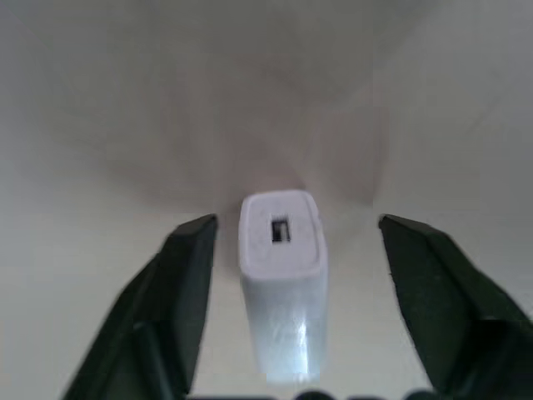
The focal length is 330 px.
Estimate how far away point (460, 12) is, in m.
0.080
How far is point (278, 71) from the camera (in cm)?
8.7
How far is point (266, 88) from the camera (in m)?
0.089
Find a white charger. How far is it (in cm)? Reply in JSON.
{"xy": [280, 251], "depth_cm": 8.6}
